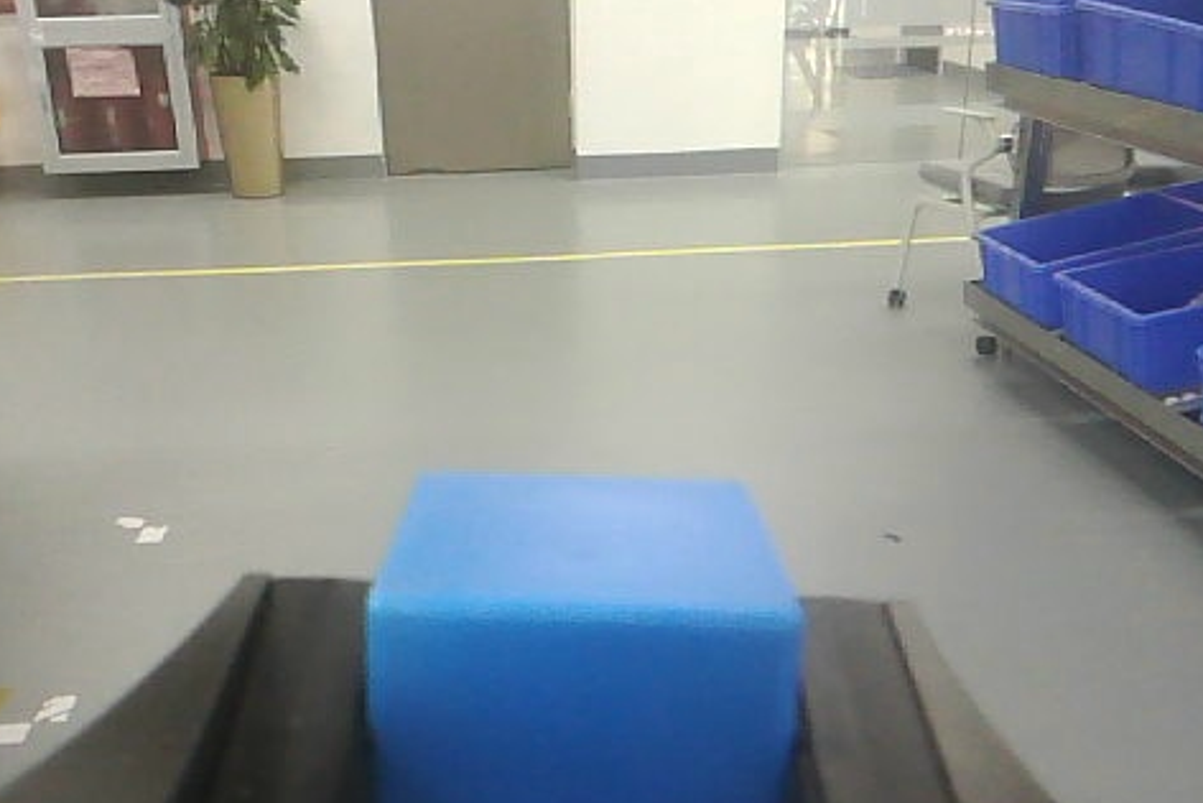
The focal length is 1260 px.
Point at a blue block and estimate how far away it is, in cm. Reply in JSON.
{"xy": [584, 641], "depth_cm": 9.2}
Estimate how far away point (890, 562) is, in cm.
220.8
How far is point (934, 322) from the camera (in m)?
3.41
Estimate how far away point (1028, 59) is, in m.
2.68
